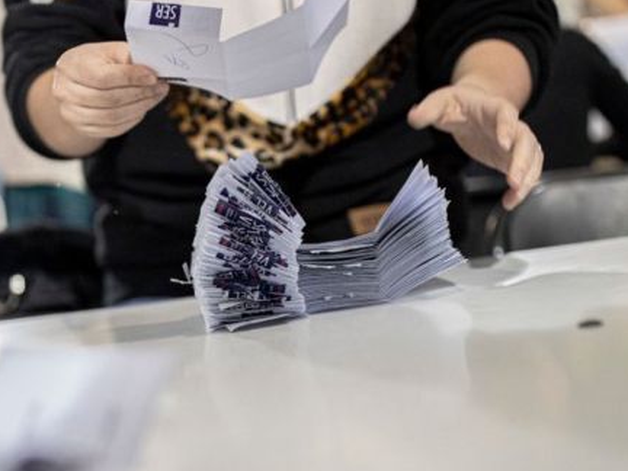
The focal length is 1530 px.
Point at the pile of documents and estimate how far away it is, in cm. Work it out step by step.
Position in the image: (298, 272)
Endpoints: (194, 258), (449, 243)
Size in the image = sqrt((449 - 194)**2 + (258 - 243)**2) = 255 px
True size ~ 17.0 cm
Depth = focal length * true size / size in the image = 1530 * 17.0 / 255 = 102.0 cm
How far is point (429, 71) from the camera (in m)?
1.159
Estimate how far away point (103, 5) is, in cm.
108.6
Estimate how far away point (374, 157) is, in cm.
115.3
